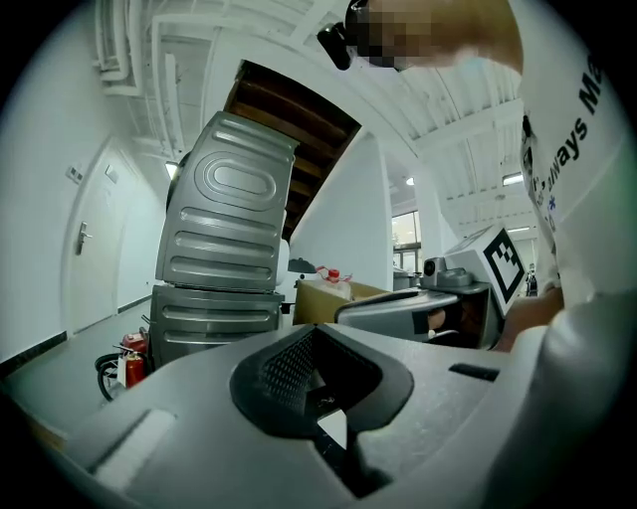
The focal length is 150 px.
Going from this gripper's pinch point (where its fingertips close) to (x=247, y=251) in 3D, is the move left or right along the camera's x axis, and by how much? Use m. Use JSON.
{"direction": "left", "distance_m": 0.298}

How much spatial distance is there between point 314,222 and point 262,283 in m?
1.493

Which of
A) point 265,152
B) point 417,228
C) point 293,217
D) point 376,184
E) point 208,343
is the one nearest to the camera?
point 208,343

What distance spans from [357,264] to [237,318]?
1.036m

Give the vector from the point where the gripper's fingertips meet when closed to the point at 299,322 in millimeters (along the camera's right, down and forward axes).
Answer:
(-140, 388, 803)

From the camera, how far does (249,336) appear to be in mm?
539

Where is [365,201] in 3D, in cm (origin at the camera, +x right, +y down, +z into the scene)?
(42.6, -49.1, 131.2)

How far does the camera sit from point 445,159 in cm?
155.5

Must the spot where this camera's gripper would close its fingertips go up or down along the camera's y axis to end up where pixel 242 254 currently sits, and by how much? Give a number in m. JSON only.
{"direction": "up", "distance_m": 0.051}

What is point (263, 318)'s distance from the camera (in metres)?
0.584

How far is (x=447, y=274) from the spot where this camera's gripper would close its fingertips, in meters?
0.125

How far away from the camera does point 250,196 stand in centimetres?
58.6

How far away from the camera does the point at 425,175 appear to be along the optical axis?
158.1cm

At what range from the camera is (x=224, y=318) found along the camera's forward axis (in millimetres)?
490

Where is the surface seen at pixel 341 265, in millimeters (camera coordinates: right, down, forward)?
(218, 114, 1456)

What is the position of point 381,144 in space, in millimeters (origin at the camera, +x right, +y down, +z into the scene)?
(638, -1132, 1281)

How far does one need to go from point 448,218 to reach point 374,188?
322.2 cm

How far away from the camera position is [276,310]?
2.042 ft

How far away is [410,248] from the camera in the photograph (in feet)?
17.523

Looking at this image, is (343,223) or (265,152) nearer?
(265,152)

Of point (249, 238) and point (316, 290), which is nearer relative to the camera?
point (249, 238)

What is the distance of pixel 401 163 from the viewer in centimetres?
154.1

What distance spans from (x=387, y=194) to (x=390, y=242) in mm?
429

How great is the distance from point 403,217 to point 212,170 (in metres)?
5.838

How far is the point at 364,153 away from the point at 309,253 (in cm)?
135.6

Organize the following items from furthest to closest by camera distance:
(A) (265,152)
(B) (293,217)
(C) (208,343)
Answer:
(B) (293,217), (A) (265,152), (C) (208,343)

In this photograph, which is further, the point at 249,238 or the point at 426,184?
the point at 426,184
